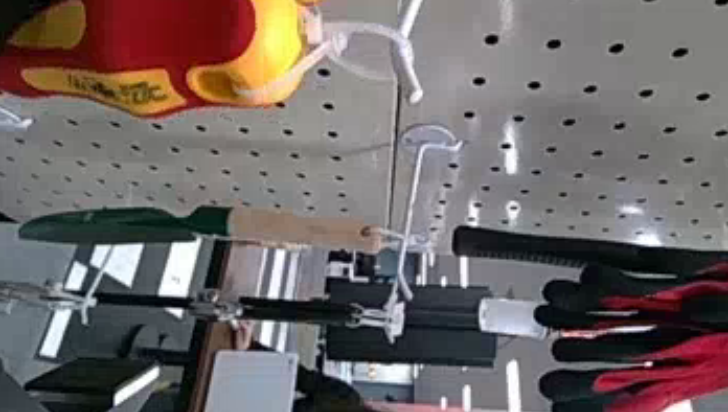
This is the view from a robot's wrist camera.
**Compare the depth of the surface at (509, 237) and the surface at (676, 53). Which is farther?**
surface at (509, 237)

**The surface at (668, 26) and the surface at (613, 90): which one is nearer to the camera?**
surface at (668, 26)

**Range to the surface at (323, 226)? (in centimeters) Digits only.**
25.6

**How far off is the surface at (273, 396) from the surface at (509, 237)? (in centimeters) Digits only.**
112.2

